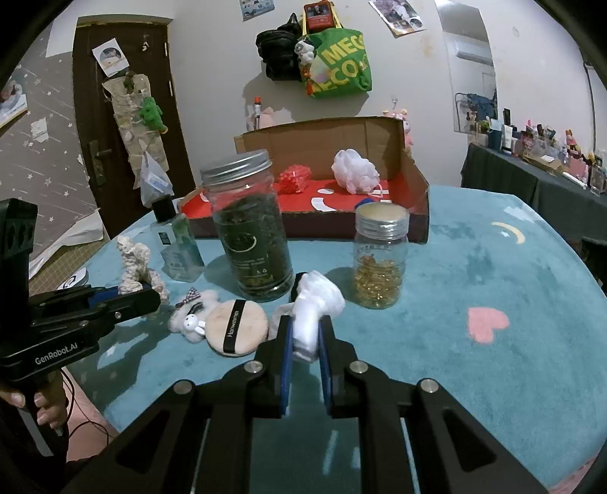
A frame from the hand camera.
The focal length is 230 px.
The cardboard box @ (342, 182) is at a depth of 40 cm.
Looking through the camera, the small jar @ (380, 257) is about 16 cm away.
The depth of point (282, 118) is 115 cm.
As for the white soft wad @ (314, 307) and point (361, 344), the farther away is point (361, 344).
The distance between the lens and point (229, 154) is 137 cm.
From the lens, point (178, 287) is about 25 cm away.
The 3D distance between the cardboard box @ (342, 182) and the small jar @ (380, 257) comes to 28 cm.
Comparing how far point (172, 307) and point (414, 377) are from the camera, the nearer is point (414, 377).
